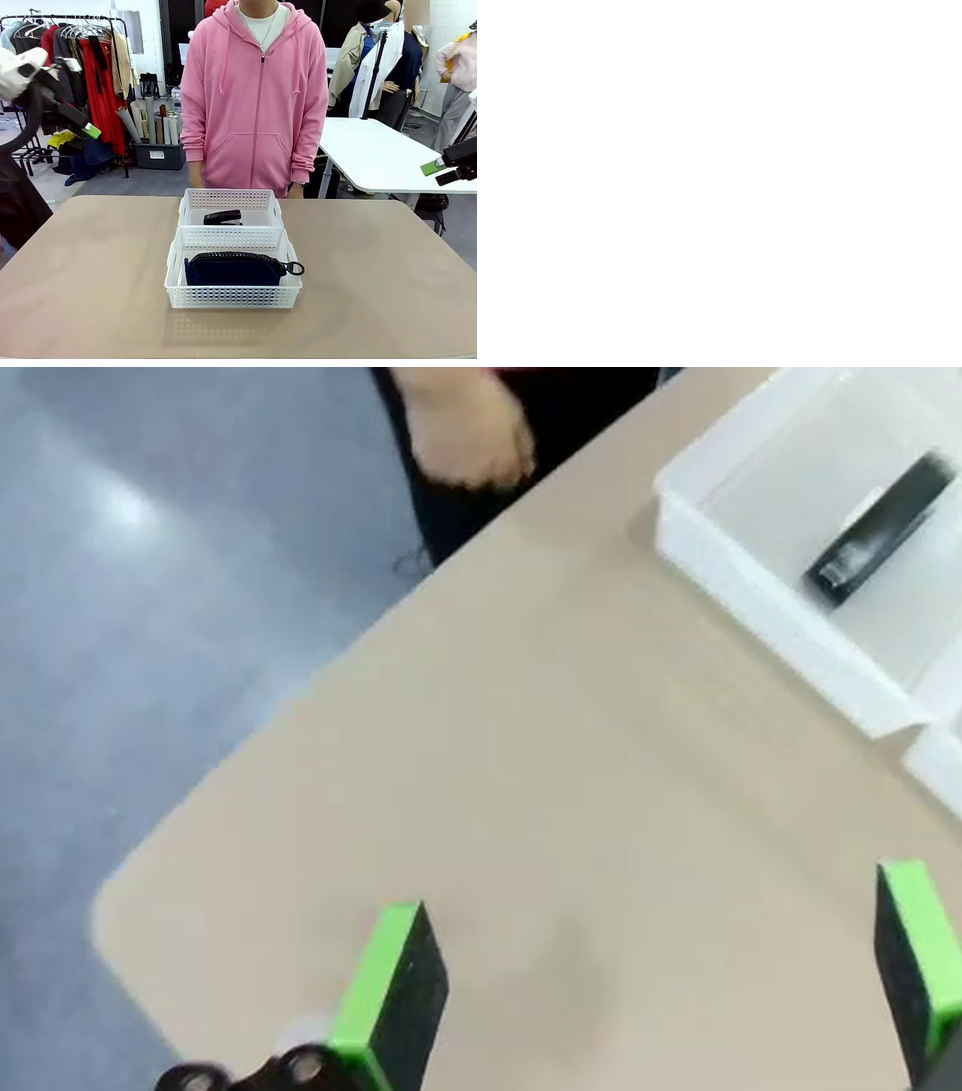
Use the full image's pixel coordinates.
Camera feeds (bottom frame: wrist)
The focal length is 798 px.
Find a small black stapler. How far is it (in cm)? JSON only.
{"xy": [879, 531], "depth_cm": 49.3}
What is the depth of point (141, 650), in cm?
138.9
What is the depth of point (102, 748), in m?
1.314
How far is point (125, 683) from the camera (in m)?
1.362
